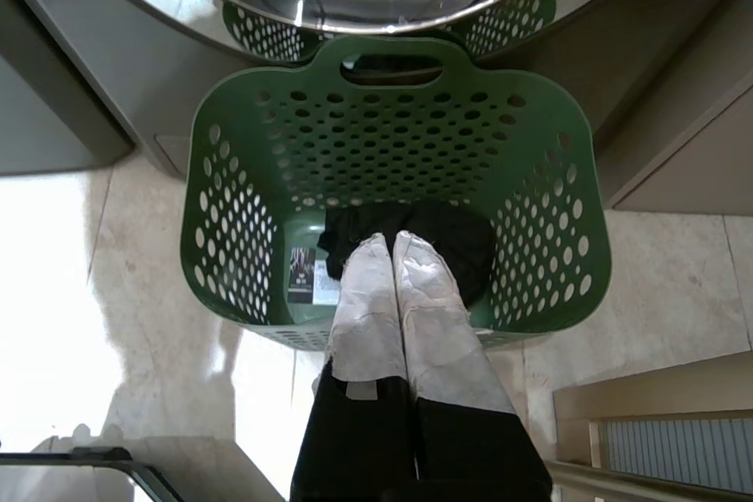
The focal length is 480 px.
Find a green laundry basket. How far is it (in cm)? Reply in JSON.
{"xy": [311, 143], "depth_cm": 58.0}
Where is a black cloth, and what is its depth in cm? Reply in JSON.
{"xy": [443, 223], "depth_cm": 64.7}
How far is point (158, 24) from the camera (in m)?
0.446
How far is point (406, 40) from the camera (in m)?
0.423
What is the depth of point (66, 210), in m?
0.763
